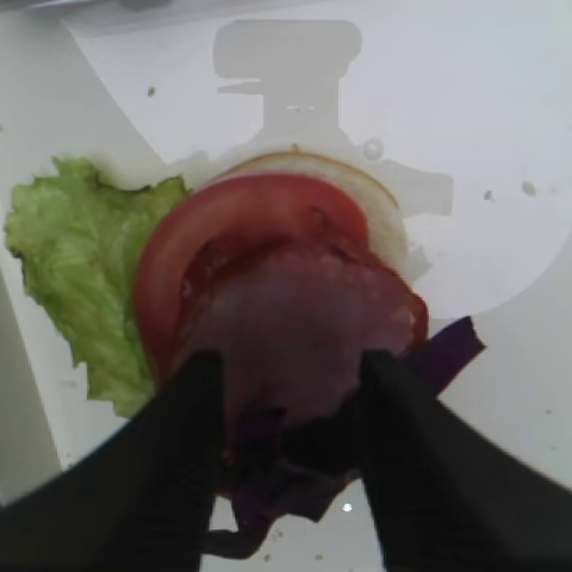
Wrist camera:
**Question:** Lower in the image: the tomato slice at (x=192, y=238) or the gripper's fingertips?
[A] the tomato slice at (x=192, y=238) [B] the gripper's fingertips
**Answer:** [B] the gripper's fingertips

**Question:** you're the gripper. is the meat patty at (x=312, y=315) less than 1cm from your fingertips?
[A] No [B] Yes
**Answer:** [A] No

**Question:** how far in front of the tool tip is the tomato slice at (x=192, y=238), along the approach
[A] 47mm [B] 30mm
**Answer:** [B] 30mm

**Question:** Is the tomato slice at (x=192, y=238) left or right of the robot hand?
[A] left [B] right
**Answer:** [A] left

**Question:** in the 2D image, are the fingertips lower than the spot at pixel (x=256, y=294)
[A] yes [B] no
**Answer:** [A] yes

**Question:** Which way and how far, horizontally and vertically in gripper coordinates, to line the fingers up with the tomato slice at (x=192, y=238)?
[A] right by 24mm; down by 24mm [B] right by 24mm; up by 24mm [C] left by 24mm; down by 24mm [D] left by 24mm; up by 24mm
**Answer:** [D] left by 24mm; up by 24mm

